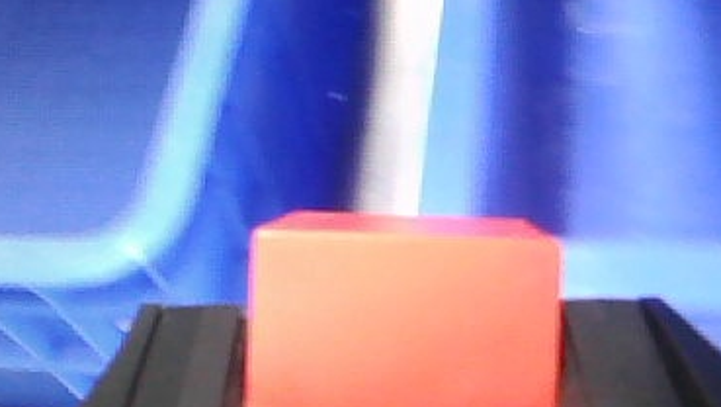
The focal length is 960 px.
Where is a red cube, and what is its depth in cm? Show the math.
Location: (401, 382)
Opposite edges: (245, 377), (560, 388)
Span in the image = sqrt((560 - 245)**2 + (388 - 377)**2) = 315 px
Physical span ~ 3.2 cm
Distance = focal length * physical span / span in the image = 960 * 3.2 / 315 = 9.8 cm
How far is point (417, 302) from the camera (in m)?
0.100
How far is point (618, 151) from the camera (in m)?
0.456
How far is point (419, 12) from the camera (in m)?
0.520
